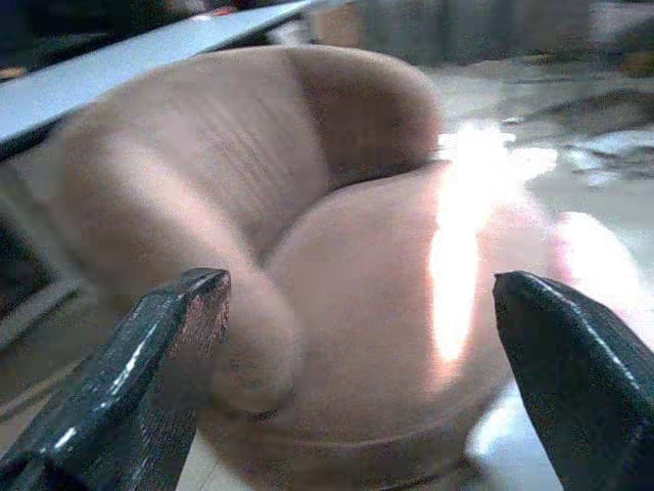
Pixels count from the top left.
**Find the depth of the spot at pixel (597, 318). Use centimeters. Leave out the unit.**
7

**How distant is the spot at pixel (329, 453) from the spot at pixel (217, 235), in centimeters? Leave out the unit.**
31

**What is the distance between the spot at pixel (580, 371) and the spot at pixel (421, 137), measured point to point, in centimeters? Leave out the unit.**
93

